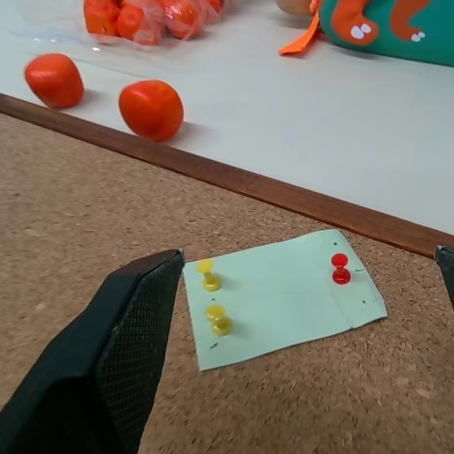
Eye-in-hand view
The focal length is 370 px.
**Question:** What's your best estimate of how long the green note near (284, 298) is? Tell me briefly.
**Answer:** Around 7.5 cm long.

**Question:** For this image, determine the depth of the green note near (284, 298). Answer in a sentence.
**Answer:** It's roughly 14.8 cm from the lens.

